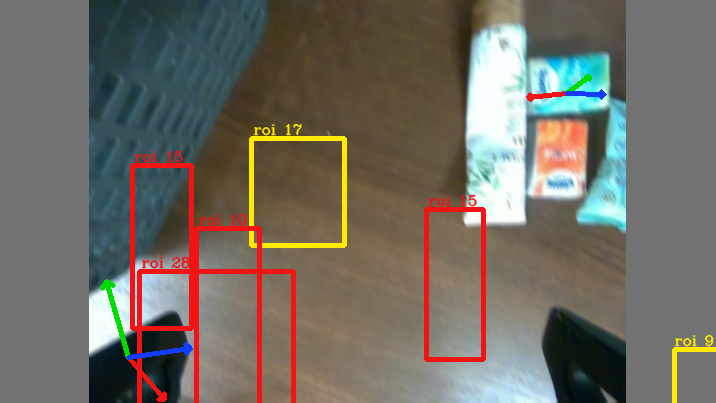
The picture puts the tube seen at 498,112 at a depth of 33cm.
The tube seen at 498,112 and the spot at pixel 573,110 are 8cm apart.
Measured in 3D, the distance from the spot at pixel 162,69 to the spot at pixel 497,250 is 34cm.
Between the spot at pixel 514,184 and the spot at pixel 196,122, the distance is 30cm.
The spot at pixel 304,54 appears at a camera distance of 38cm.
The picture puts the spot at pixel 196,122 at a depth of 33cm.
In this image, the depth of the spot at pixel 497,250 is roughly 38cm.
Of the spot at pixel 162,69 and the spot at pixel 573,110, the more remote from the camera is the spot at pixel 573,110.
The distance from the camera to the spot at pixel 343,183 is 38cm.
